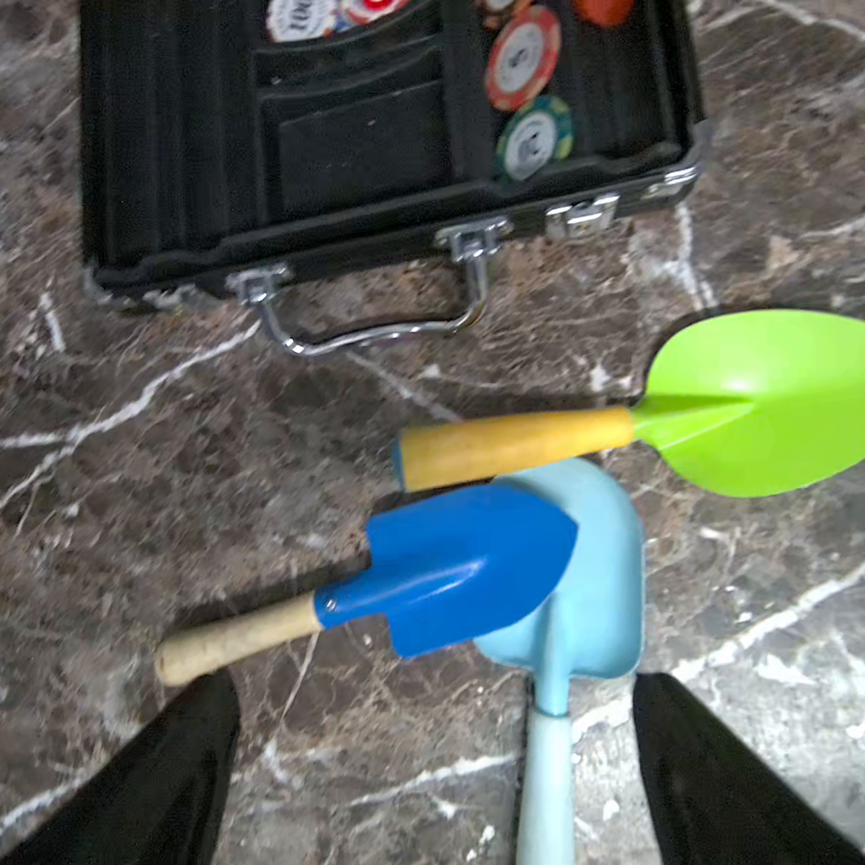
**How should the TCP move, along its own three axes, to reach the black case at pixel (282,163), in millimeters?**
Left 79 millimetres, then up 85 millimetres, then forward 227 millimetres

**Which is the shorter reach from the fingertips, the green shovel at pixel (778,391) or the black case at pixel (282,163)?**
The green shovel

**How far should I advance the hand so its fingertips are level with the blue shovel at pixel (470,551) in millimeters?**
About 104 millimetres

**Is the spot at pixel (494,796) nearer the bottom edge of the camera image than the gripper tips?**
Yes

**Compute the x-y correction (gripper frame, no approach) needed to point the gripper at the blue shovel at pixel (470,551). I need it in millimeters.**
Right 17 millimetres, then down 57 millimetres

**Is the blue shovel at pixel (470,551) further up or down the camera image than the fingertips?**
Up

